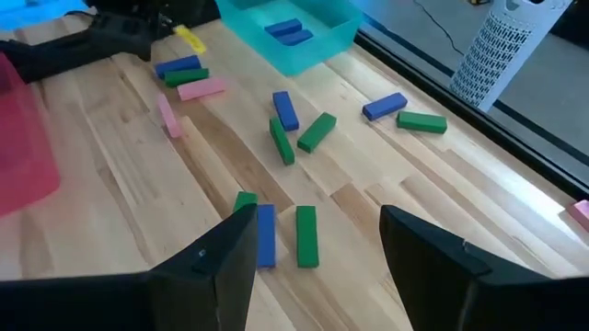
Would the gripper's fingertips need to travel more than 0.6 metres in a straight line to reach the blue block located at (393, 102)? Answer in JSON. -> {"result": false}
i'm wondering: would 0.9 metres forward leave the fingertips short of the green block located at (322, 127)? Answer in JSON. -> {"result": false}
